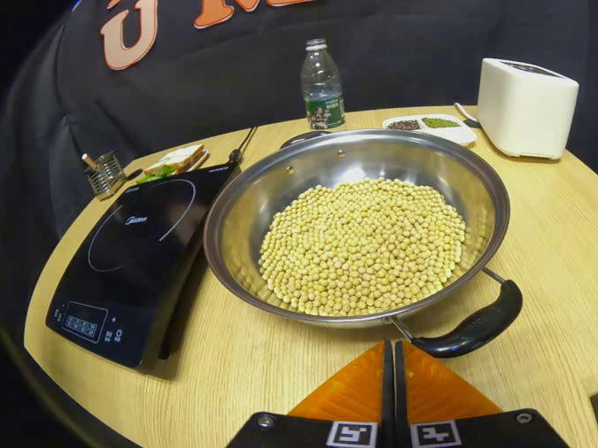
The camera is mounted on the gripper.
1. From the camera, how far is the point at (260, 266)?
24.8 centimetres.
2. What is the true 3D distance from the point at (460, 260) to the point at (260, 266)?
16.7 centimetres.
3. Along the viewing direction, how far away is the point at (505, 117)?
28.6 centimetres.
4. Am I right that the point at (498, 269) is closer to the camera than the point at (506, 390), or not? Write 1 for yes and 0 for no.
0
